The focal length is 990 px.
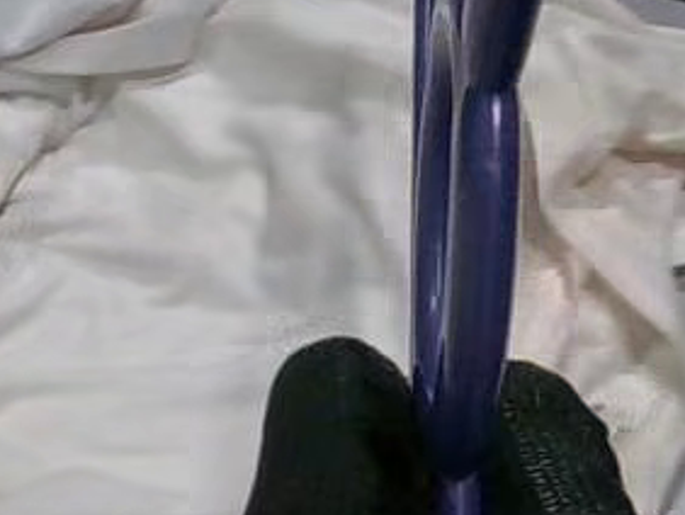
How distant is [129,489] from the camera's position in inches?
8.61

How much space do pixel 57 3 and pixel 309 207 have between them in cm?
15.4

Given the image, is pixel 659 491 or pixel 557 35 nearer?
pixel 659 491

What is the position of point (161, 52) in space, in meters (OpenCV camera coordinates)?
(-0.067, -0.076, 0.369)

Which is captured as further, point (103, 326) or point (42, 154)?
point (42, 154)

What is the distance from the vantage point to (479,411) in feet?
0.242

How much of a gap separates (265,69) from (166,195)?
0.060m

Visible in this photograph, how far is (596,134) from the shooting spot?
0.305 m

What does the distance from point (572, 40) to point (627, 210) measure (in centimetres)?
6.1

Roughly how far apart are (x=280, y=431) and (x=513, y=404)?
1.9 cm

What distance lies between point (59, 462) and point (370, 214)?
0.370 feet

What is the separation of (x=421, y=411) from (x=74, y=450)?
17.3 cm

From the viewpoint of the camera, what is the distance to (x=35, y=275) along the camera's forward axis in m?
0.299

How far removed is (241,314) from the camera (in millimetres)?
281

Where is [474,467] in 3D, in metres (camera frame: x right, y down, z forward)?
(0.010, 0.016, 0.075)

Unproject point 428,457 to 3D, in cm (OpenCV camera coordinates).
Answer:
(0.7, 1.6, 7.6)

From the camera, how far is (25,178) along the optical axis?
341mm

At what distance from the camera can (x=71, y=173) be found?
0.351 m

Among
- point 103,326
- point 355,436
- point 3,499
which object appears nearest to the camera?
point 355,436

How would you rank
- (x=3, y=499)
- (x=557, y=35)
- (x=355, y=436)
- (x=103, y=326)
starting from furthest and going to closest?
(x=557, y=35), (x=103, y=326), (x=3, y=499), (x=355, y=436)

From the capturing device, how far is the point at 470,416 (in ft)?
0.242

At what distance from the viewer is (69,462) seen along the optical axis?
0.228 metres

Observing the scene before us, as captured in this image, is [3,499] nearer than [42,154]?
Yes
